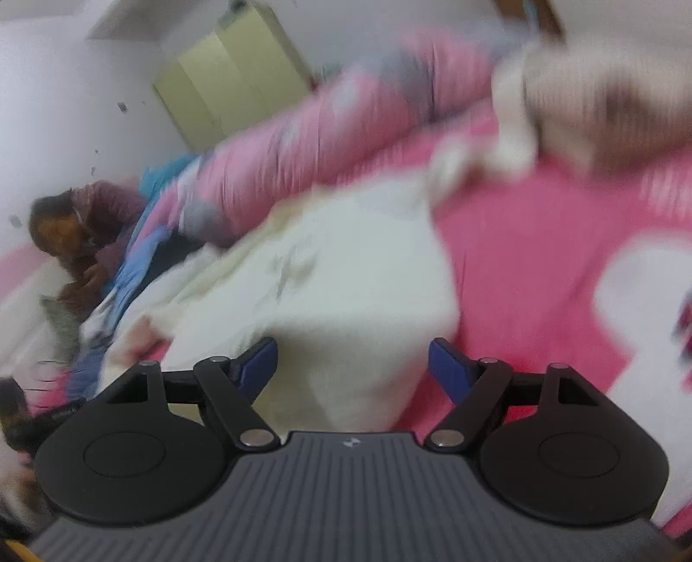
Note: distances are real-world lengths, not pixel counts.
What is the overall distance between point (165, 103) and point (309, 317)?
2747 millimetres

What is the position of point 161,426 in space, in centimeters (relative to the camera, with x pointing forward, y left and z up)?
(5.3, 4.0, -3.3)

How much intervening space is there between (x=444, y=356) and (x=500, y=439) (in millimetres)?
60

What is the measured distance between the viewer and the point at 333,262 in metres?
0.381

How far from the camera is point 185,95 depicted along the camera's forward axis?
1958 mm

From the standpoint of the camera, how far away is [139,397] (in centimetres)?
7.1

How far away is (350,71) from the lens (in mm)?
703

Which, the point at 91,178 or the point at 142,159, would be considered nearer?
the point at 91,178

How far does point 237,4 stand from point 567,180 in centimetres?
245.3

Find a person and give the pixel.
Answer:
[74, 216]

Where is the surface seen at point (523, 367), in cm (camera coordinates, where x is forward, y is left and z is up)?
(15.9, -9.6, -5.5)

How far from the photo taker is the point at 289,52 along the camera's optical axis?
74.30 inches

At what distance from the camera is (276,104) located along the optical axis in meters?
2.026

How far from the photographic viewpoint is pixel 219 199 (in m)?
0.708

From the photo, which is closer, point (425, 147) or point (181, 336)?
point (181, 336)

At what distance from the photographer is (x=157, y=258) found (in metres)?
0.638

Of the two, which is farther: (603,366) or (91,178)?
(91,178)

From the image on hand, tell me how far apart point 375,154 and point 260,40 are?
1.817 meters
